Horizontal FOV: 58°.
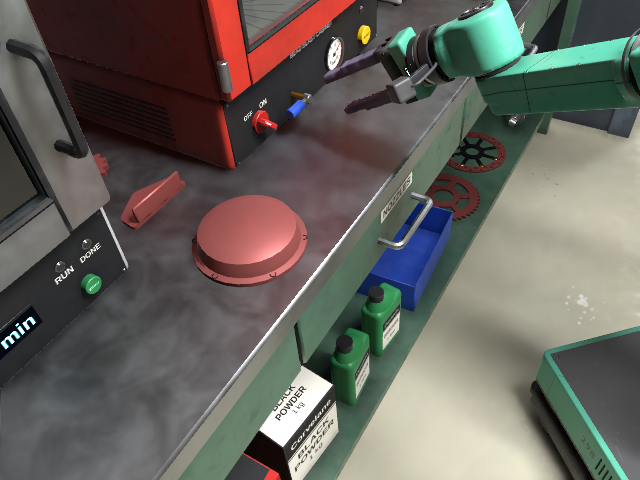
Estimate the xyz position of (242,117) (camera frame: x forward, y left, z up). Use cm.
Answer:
(81.7, 10.9, 17.3)

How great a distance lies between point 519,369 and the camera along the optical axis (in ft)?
5.206

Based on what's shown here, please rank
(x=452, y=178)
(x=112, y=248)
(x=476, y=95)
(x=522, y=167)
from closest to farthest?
(x=112, y=248)
(x=476, y=95)
(x=452, y=178)
(x=522, y=167)

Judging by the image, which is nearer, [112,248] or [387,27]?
[112,248]

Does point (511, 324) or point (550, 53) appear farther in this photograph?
point (511, 324)

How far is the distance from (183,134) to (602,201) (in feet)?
5.492

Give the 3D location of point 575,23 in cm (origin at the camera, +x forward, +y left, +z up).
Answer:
(200.1, -88.3, 74.8)

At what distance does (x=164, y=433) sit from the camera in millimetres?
574

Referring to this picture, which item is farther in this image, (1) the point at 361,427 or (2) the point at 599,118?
(2) the point at 599,118

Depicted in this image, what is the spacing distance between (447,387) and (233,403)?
41.55 inches

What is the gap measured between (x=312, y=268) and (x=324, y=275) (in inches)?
0.93

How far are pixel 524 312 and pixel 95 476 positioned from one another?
1429 mm

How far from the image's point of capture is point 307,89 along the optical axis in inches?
37.26

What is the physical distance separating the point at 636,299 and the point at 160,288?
60.25 inches

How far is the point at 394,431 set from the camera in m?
1.485

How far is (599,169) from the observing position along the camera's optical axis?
214.8cm

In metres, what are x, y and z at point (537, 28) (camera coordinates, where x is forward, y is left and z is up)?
(1.404, -0.527, 0.513)

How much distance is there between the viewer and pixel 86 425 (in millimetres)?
586

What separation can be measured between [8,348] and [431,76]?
0.555 metres

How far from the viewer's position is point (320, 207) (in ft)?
2.601

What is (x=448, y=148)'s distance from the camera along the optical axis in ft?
3.516

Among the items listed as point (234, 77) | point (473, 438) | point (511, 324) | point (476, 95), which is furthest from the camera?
point (511, 324)

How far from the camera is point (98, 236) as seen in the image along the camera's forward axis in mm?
656
